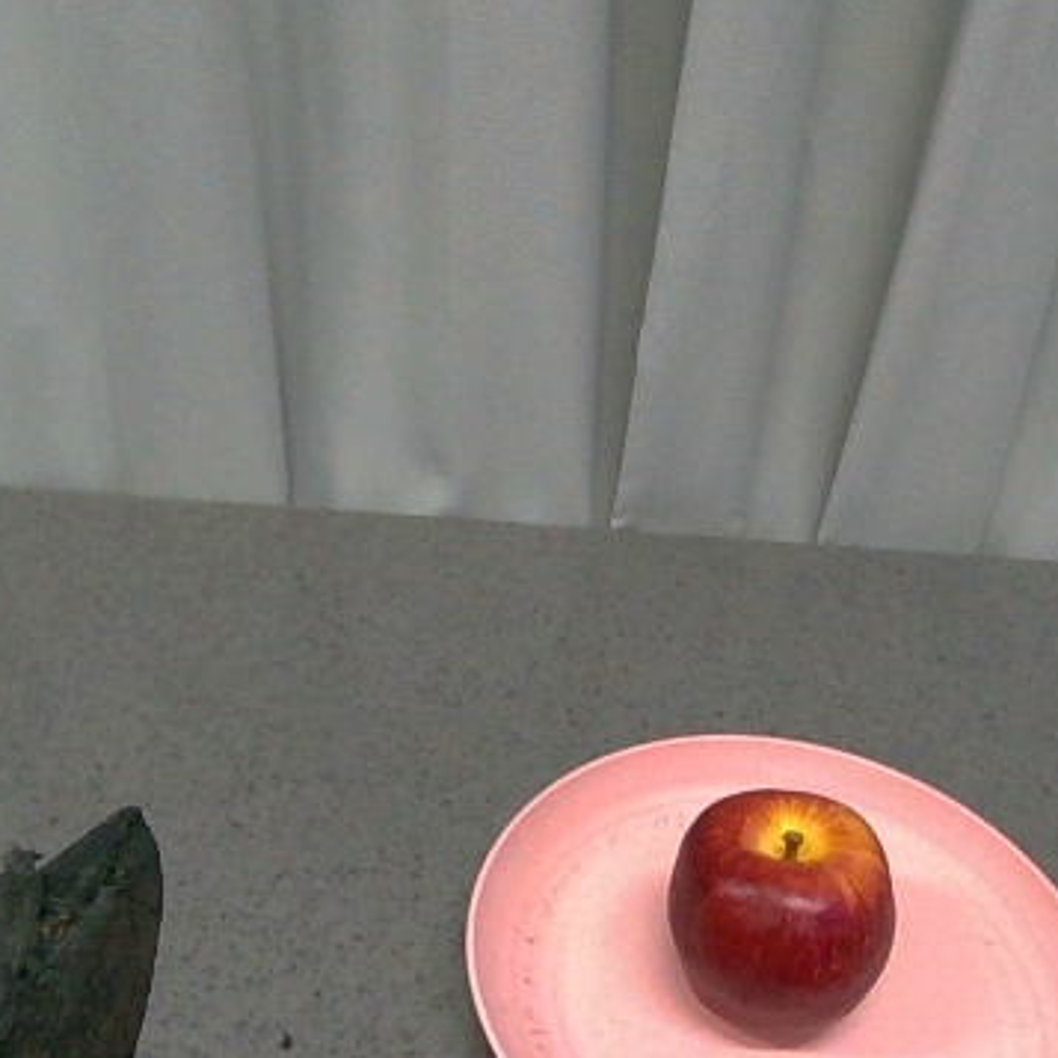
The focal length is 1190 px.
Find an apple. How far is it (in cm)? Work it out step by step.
Location: (780, 908)
Endpoints: (780, 789), (780, 1041)
Span in the image = 1041 - 789 = 252 px
Physical span ≈ 8.4 cm
Depth = focal length × physical span / span in the image = 1190 × 8.4 / 252 = 39.7 cm
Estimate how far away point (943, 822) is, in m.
0.486
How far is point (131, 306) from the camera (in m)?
0.674
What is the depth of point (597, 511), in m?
0.736
